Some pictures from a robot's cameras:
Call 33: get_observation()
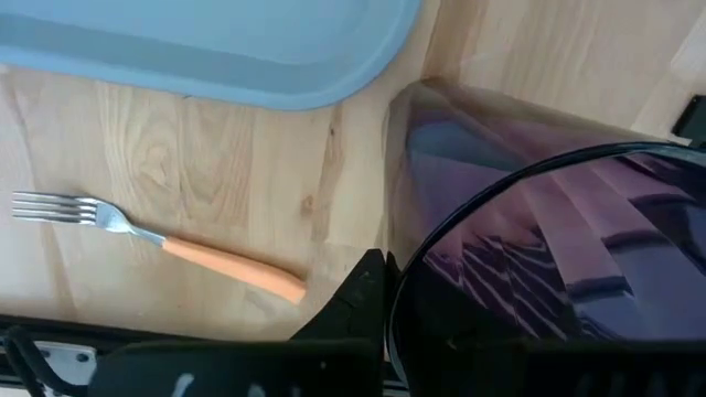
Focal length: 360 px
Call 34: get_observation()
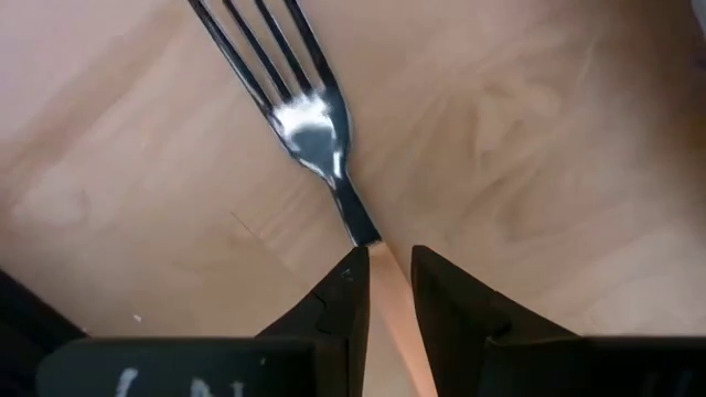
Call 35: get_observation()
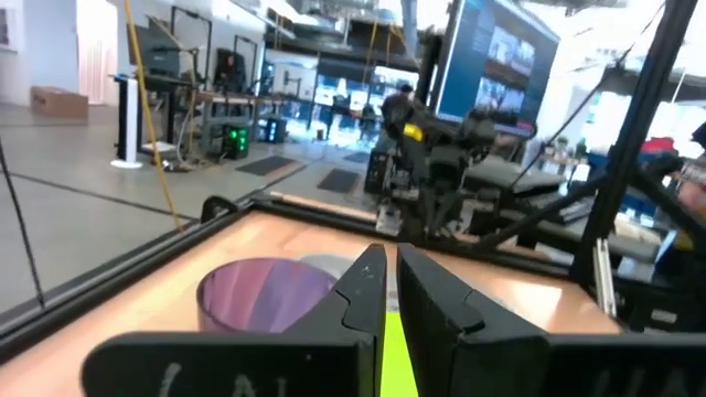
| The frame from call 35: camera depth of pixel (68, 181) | 2.921 meters |
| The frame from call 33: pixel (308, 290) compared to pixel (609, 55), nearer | pixel (609, 55) |
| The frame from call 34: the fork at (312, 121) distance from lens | 0.117 meters |
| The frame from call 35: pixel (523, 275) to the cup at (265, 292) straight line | 0.660 meters |
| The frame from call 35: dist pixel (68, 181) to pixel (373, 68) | 3.956 meters |
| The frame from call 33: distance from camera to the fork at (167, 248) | 0.267 meters |
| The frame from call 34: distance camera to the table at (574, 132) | 0.123 meters |
